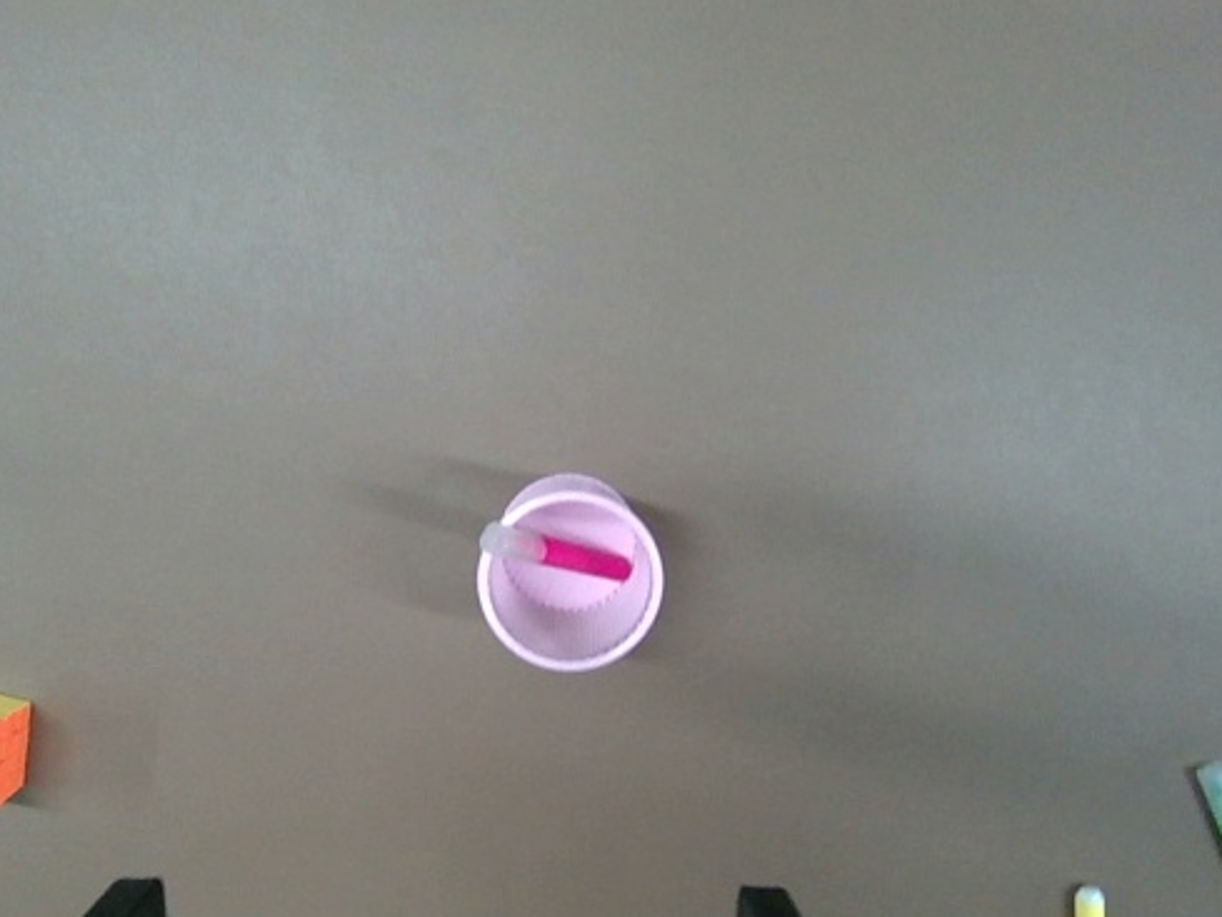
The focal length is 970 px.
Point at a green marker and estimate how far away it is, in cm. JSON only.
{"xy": [1213, 778], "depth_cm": 57.5}
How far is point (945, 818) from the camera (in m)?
0.59
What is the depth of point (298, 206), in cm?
53.2
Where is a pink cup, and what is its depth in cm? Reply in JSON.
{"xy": [563, 618], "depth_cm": 55.7}
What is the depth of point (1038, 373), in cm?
53.2
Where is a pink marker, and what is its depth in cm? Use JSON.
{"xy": [501, 540], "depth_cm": 45.8}
